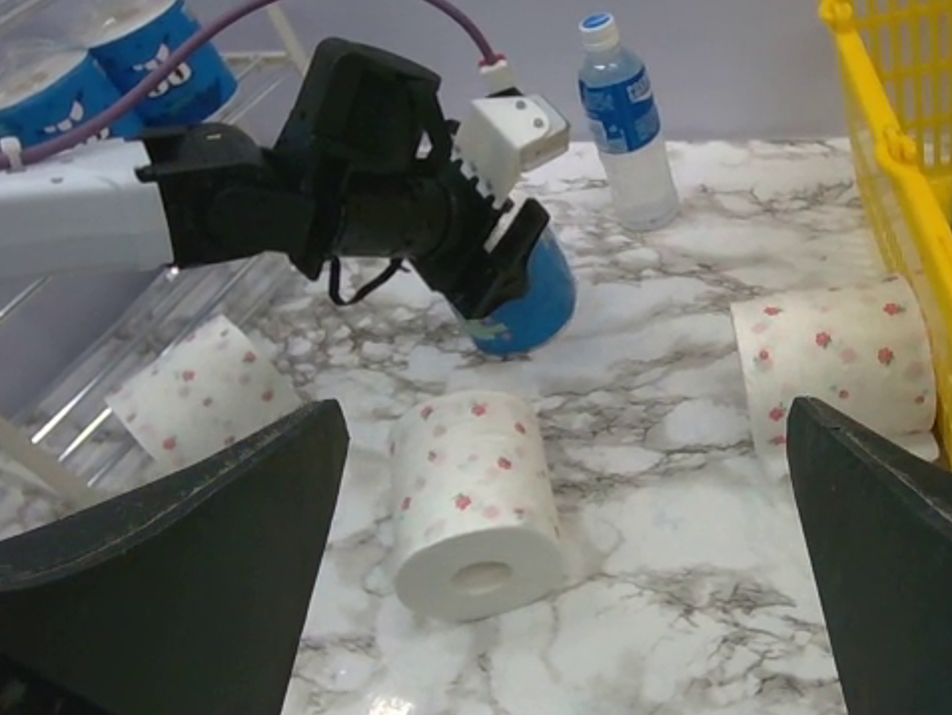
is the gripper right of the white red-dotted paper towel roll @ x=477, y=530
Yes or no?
Yes.
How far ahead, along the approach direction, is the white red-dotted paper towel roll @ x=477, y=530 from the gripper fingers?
0.121 meters more.
